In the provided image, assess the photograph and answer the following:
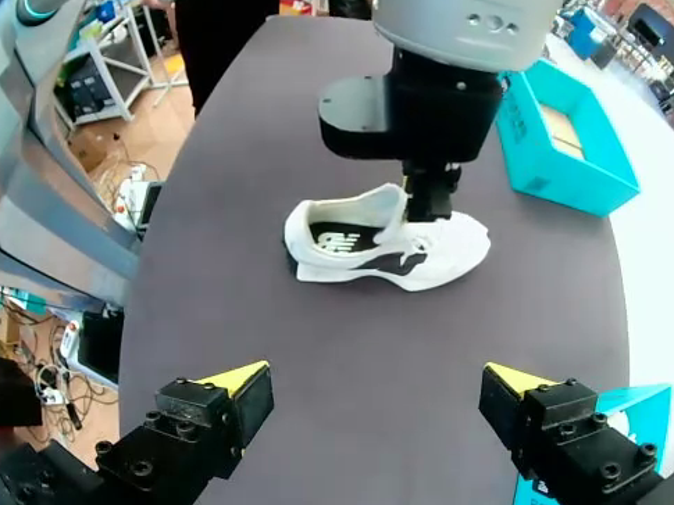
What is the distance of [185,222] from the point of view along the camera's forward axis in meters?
0.433

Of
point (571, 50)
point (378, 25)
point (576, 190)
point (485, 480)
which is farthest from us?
point (571, 50)

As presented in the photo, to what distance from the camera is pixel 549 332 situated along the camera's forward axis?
387 mm

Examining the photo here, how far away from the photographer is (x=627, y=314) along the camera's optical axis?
399mm

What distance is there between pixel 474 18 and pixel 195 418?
174 millimetres

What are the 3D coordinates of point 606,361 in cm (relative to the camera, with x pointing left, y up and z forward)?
(-52.6, -21.8, 36.3)

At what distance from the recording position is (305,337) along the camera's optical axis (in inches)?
14.97

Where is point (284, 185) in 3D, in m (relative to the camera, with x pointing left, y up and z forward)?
(0.087, 0.109, 0.462)

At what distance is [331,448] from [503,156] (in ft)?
2.024

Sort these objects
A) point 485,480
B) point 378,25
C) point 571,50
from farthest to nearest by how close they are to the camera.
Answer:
1. point 571,50
2. point 485,480
3. point 378,25

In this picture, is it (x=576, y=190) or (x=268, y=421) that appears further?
(x=576, y=190)

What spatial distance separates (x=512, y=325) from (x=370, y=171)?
13.62 inches

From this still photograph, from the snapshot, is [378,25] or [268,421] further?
[268,421]

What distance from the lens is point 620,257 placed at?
0.449 meters

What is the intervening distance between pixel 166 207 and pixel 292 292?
273 millimetres

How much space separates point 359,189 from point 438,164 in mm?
277

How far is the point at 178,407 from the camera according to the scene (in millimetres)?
67

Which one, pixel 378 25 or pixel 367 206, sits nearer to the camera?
pixel 378 25

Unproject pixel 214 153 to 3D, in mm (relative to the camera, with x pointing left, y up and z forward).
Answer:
(228, 181, 483)

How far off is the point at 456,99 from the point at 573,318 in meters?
0.490

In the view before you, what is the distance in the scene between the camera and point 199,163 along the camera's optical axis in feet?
1.558

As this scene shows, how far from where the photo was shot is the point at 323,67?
0.585 meters

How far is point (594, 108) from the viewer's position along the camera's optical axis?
1.570 feet
